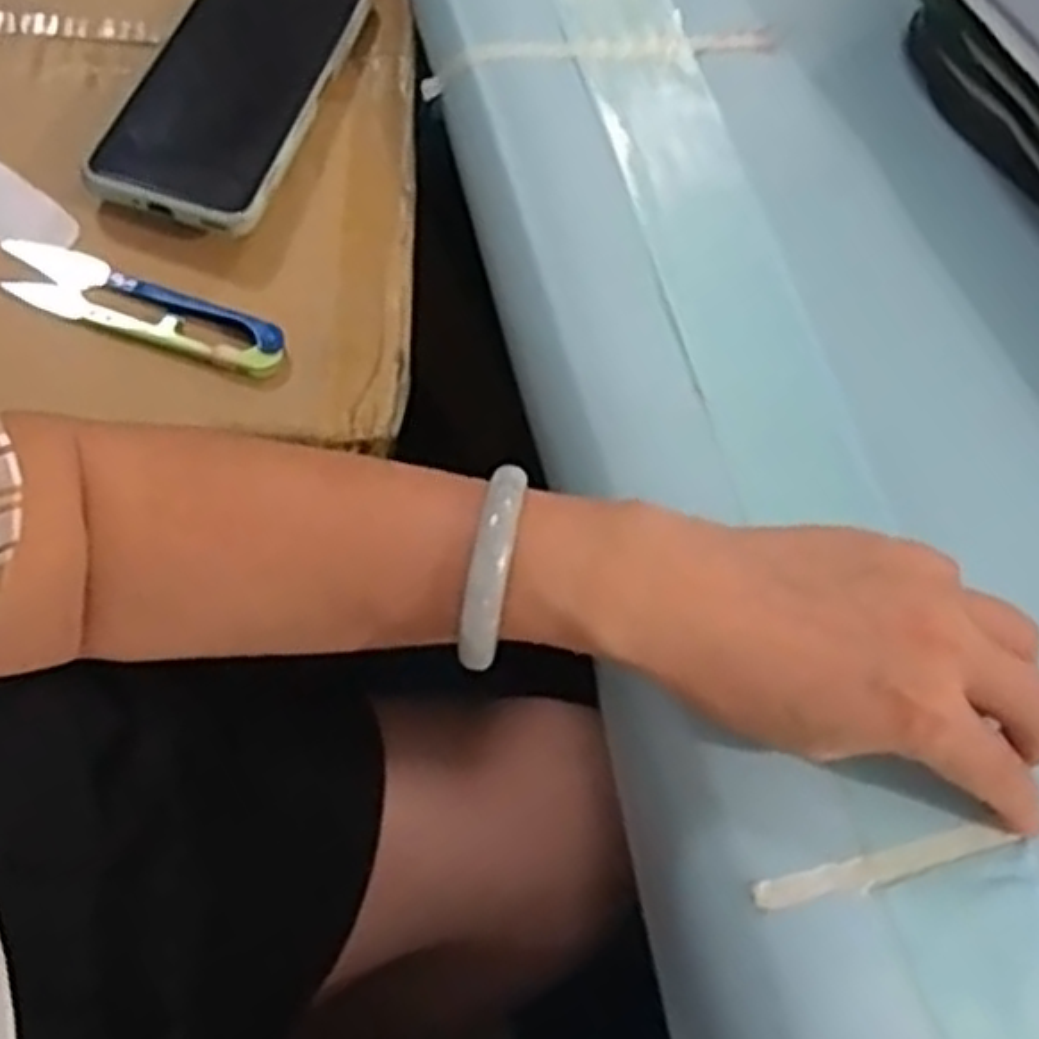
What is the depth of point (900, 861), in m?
0.361
